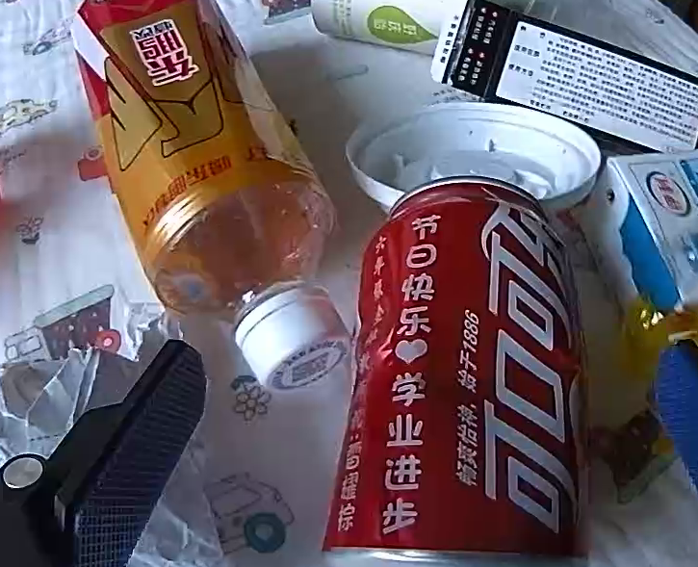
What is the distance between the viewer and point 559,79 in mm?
238

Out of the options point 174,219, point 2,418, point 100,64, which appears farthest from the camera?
point 100,64

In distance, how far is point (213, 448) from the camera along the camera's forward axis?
186mm

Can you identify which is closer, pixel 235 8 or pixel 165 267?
pixel 165 267

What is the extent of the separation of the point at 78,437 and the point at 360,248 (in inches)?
5.98

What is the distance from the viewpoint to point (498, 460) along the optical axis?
122 mm

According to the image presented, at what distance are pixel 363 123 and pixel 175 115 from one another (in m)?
0.107

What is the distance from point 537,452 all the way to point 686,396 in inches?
1.53

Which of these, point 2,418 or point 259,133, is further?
point 259,133

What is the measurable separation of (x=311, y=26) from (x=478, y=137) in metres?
0.122

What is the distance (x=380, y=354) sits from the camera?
14.2 centimetres

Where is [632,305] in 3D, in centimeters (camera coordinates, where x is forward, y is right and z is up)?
(19.7, 10.0, -1.0)

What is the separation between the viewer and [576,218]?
22.8 centimetres

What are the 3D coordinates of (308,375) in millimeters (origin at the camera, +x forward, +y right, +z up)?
(171, -12, -27)

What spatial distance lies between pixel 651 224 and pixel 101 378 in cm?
17.2

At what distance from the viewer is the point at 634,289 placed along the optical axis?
194 mm

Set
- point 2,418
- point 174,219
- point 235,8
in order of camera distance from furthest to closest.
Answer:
point 235,8 → point 174,219 → point 2,418

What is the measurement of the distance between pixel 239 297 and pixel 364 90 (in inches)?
5.17

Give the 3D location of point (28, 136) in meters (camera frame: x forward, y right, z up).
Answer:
(0.258, -0.162, 0.065)

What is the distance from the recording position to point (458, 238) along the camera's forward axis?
0.150m

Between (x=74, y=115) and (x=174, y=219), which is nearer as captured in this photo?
(x=174, y=219)

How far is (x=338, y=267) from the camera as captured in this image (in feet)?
0.728

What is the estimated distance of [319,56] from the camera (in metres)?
0.287
